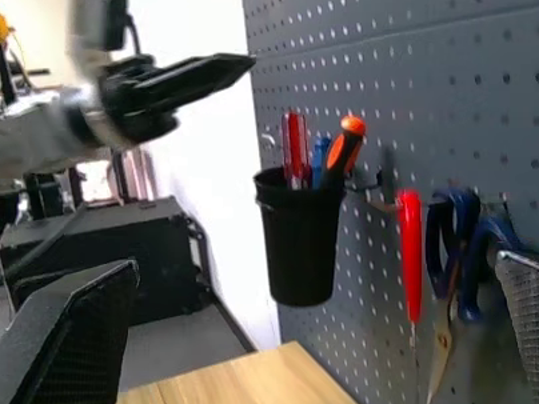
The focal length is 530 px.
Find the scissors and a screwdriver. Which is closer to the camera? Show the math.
Scissors: pixel (459, 223), depth ≈ 31.5 cm
Screwdriver: pixel (344, 150), depth ≈ 42.1 cm
Comparison: 31.5 < 42.1
Closer: scissors
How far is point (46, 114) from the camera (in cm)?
40.0
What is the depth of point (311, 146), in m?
0.57
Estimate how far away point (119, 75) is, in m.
0.39
